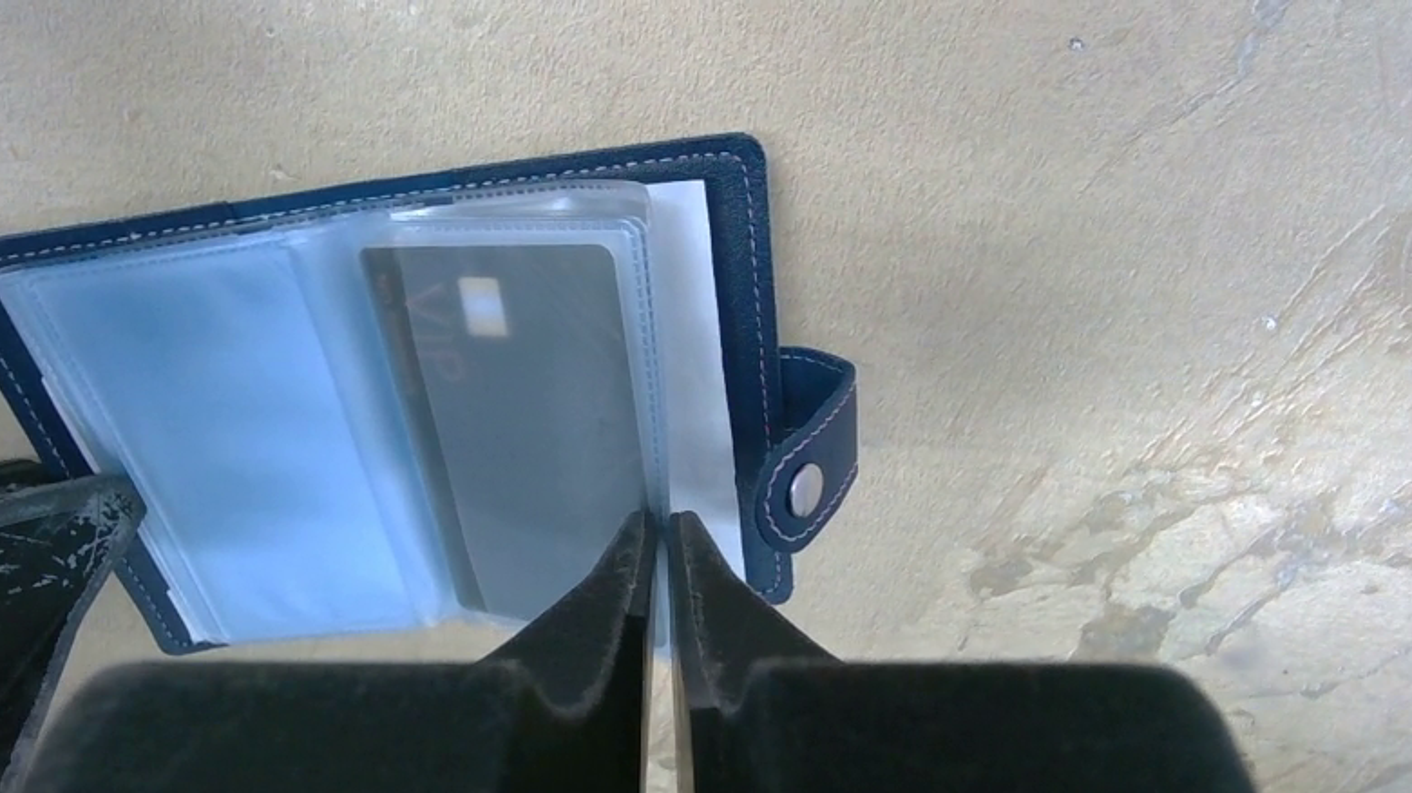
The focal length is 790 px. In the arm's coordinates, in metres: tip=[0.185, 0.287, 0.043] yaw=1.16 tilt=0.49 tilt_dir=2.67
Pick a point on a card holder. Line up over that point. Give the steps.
Card holder: pixel (791, 390)
Going straight down, the gripper lands at: (659, 493)
Error right in the picture ≈ 0.027 m
Error up in the picture ≈ 0.021 m
Picture right, in the arm's axes = (cos(yaw), sin(yaw)) = (cos(1.16), sin(1.16)) = (0.399, 0.917)
Picture up, in the arm's axes = (-sin(yaw), cos(yaw)) = (-0.917, 0.399)
Move = error right × picture right + error up × picture up = 0.027 × (0.399, 0.917) + 0.021 × (-0.917, 0.399) = (-0.008, 0.033) m
Goal = tip + move = (0.185, 0.287) + (-0.008, 0.033) = (0.177, 0.320) m
Distance to move = √((-0.008)² + 0.033²) = 0.034 m
Already lined up (within 0.02 m)? 0.034 ≥ 0.02, so no
